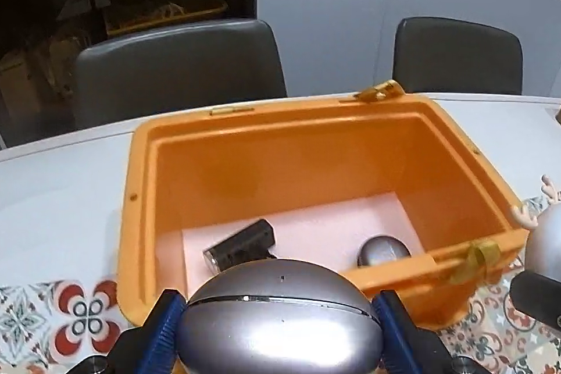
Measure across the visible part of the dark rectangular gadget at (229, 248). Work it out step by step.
True size: about 7.2 cm
Endpoints: (204, 256), (274, 236)
Size in pixels = sqrt((274 - 204)^2 + (256 - 236)^2) = 73 px
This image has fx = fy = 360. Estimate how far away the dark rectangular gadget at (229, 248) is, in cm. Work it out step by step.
Depth = focal length * true size / size in pixels = 360 * 7.2 / 73 = 35.5 cm
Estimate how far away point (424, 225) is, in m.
0.37
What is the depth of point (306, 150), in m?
0.34
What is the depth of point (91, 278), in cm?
35.2
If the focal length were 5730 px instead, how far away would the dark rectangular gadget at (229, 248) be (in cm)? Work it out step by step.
Depth = focal length * true size / size in pixels = 5730 * 7.2 / 73 = 565.2 cm
